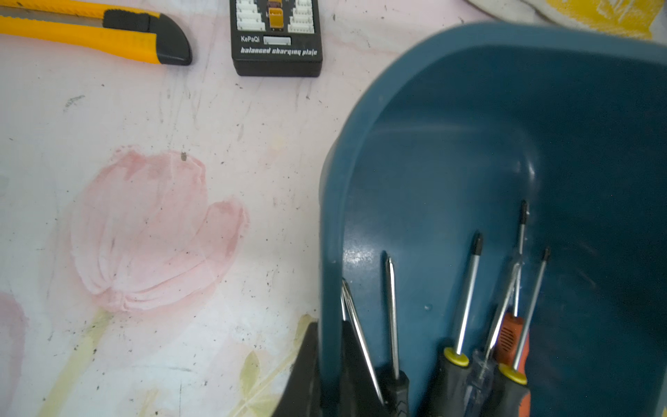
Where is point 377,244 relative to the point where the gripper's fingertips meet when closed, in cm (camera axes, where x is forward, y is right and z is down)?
(4.9, 2.9, -2.7)

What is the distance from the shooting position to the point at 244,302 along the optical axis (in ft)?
0.542

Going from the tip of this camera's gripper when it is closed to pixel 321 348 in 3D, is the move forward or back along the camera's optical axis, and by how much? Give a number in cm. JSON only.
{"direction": "back", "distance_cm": 2.7}

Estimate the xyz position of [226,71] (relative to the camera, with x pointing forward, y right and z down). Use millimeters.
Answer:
(185, -81, -97)

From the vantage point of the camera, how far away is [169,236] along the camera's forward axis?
16.4cm

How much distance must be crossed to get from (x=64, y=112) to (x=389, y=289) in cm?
25.0

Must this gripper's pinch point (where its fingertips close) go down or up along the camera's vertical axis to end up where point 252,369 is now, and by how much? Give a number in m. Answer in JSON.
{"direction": "down", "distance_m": 0.056}

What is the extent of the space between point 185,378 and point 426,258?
17.4 centimetres

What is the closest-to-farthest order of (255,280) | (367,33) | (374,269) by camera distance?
(374,269) < (255,280) < (367,33)

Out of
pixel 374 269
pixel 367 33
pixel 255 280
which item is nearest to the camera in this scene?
pixel 374 269

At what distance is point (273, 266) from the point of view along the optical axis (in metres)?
0.171

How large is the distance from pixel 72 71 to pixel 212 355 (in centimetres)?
21.4

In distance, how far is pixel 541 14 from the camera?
218 mm

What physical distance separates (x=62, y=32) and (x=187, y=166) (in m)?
0.116

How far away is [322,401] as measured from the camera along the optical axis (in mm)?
68

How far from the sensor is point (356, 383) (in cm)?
6.4

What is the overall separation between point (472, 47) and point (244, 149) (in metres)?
0.154

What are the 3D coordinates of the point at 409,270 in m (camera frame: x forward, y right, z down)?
(0.147, 0.050, 0.040)

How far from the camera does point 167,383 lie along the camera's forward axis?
0.153 m

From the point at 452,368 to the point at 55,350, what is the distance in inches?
9.89

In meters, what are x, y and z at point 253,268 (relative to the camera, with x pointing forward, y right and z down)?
(0.169, -0.055, 0.044)

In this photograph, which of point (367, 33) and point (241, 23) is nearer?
point (241, 23)

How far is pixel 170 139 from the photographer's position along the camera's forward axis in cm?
17.2

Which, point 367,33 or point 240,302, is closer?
point 240,302

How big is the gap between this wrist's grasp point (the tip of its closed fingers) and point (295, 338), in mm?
86

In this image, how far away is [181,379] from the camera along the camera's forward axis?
0.154 m

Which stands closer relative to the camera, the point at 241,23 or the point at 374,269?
the point at 374,269
